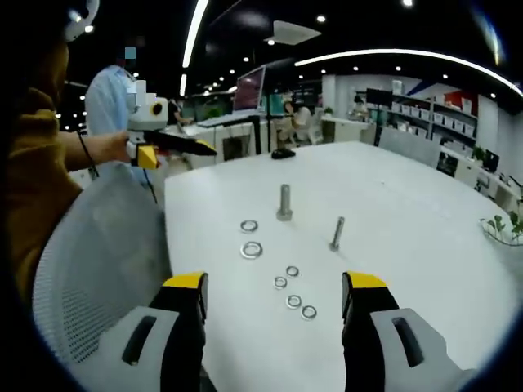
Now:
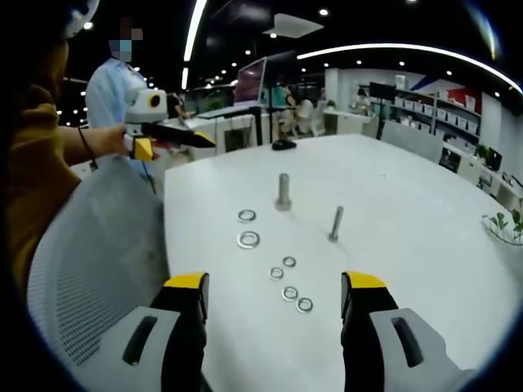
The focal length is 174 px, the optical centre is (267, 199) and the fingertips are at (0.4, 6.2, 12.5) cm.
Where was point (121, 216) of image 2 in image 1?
[123, 225]
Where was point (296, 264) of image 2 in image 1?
[299, 273]
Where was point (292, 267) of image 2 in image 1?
[295, 276]
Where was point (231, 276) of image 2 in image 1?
[234, 285]
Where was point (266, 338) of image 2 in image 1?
[270, 344]
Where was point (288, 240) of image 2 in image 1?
[290, 250]
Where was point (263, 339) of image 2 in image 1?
[267, 345]
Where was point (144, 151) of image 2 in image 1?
[148, 159]
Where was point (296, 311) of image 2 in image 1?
[300, 318]
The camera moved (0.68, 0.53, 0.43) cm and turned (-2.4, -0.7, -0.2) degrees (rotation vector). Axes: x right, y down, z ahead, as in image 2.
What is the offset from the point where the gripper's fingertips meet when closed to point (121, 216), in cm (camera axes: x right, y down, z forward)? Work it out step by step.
Same point in image 1: (123, 225)
Lens distortion: too large to triangulate
Depth ≈ 19.8 cm
Right of the camera ≈ -22.9 cm
Down from the camera ≈ 2.7 cm
Offset = (right, down, depth) - fingertips = (-22.9, 2.7, 19.8) - (0.4, 6.2, 12.5) = (-23.3, -3.5, 7.3) cm
Would the fingertips close on that exact spot? no
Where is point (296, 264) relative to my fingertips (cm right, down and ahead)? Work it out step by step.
Same point in image 1: (299, 273)
Lens distortion: small
With the camera's turn undone = (299, 273) rotated by (2.4, 0.7, 0.2) degrees = (300, 265)
Shift in x = 300 - 296 = 4 px, too small to triangulate
Depth ≈ 21.6 cm
Right of the camera ≈ 3.7 cm
Down from the camera ≈ 8.5 cm
Offset = (right, down, depth) - fingertips = (3.7, 8.5, 21.6) - (0.4, 6.2, 12.5) = (3.3, 2.3, 9.1) cm
Would the fingertips close on that exact spot? no
